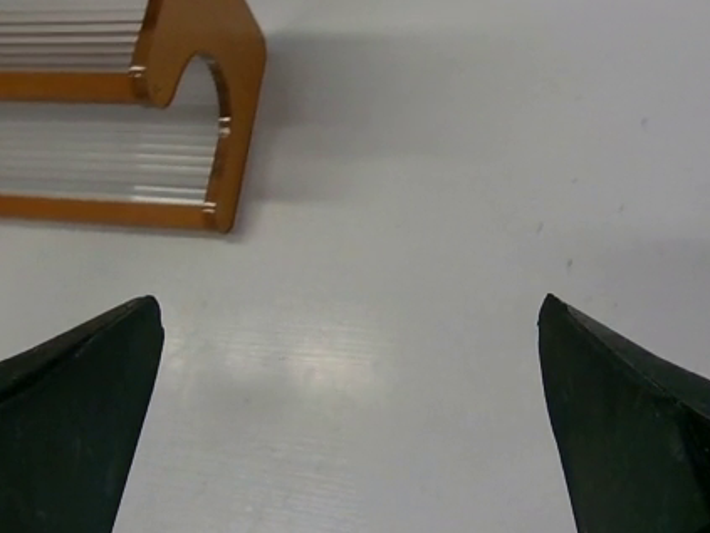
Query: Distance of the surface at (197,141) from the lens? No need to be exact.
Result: Roughly 580 millimetres from the viewpoint.
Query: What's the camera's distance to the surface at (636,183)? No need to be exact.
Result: 498 millimetres.
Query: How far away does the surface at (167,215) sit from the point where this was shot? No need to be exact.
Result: Roughly 543 millimetres.
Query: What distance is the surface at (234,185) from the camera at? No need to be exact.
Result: That's 549 millimetres.
